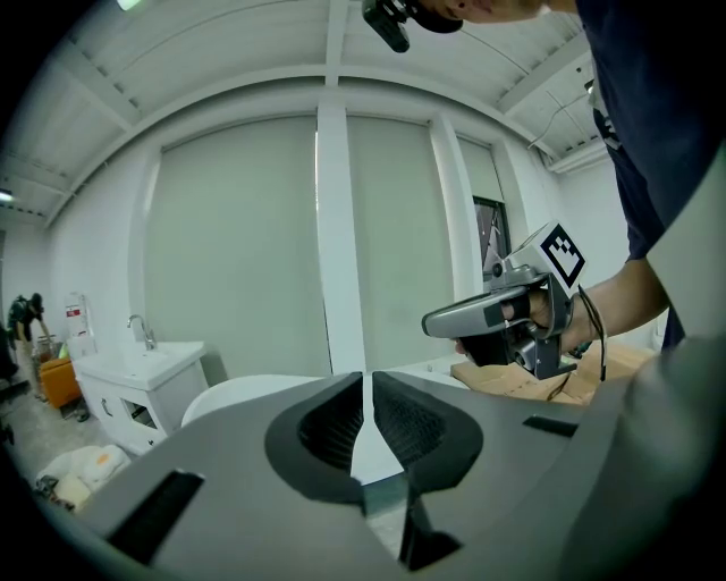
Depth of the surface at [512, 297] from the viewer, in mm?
147
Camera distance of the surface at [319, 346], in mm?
1064
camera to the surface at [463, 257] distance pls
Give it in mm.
1148
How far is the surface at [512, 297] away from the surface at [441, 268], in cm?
118.2
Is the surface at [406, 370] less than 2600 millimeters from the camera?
yes
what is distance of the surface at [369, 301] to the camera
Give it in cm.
112.6
